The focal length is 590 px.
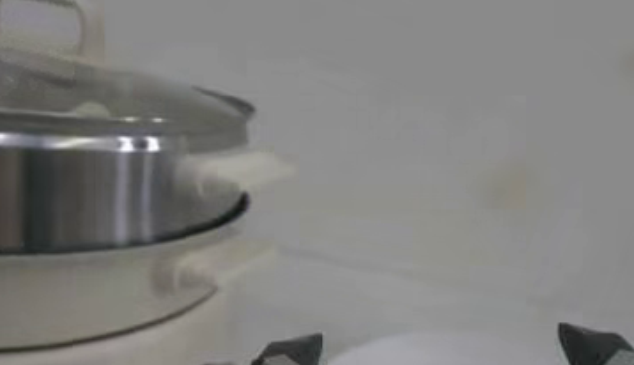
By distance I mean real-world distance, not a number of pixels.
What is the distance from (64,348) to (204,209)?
109 mm

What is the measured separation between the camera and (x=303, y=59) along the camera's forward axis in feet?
2.421

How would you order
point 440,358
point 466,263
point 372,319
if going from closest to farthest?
point 440,358
point 372,319
point 466,263

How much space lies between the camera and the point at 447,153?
27.73 inches

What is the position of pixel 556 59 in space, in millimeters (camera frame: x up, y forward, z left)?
(144, 653, -279)

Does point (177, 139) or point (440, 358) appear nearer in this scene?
point (177, 139)

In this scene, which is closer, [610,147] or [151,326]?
[151,326]

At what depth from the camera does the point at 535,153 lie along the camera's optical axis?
676mm

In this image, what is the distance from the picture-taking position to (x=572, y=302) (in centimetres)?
69.1

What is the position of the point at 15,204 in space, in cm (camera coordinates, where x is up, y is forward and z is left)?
(-1.2, 32.1, 14.8)

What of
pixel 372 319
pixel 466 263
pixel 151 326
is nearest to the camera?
pixel 151 326

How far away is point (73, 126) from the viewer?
32.6 centimetres

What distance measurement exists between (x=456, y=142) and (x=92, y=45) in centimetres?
39.5

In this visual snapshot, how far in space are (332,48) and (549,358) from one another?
43.4cm

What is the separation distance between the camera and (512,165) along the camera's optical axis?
0.686 meters

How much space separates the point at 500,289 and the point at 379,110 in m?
0.270

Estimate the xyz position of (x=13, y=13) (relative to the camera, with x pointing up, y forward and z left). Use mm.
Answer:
(217, 840, 384)

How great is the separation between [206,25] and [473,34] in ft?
1.088

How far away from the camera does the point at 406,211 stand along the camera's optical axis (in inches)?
28.72

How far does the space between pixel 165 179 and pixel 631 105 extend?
53.9 cm

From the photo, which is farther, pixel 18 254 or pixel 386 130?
pixel 386 130

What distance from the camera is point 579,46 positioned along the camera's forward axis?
644mm

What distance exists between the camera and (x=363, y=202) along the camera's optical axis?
0.742 m
